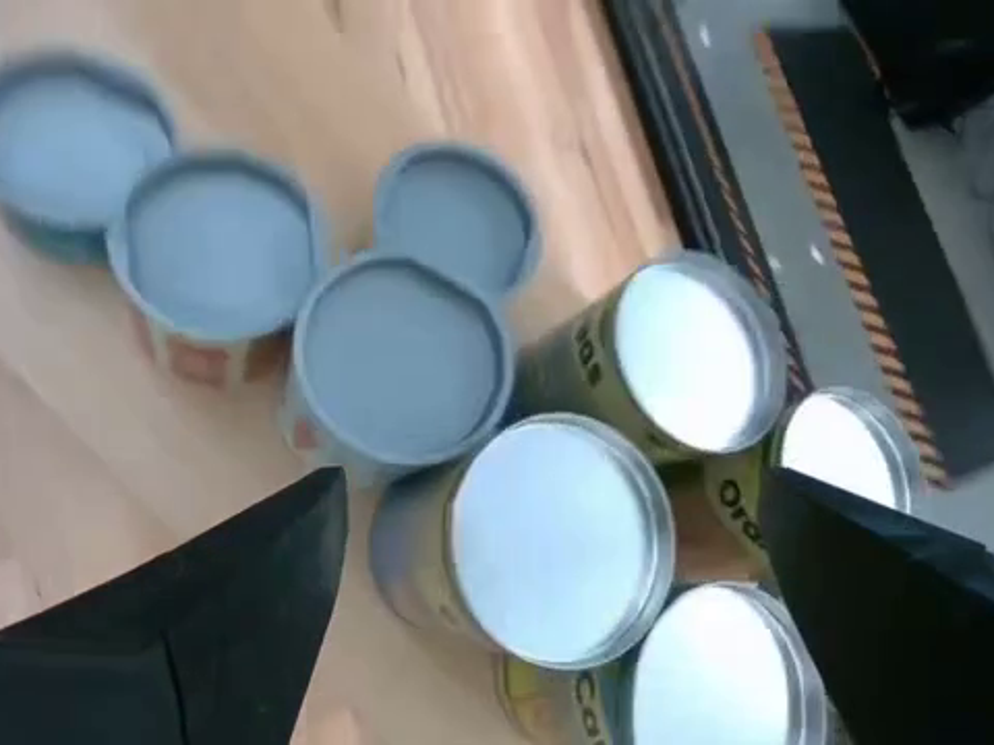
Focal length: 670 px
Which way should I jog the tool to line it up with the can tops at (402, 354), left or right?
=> Left.
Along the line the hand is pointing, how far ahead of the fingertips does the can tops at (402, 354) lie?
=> ~9.3 centimeters.
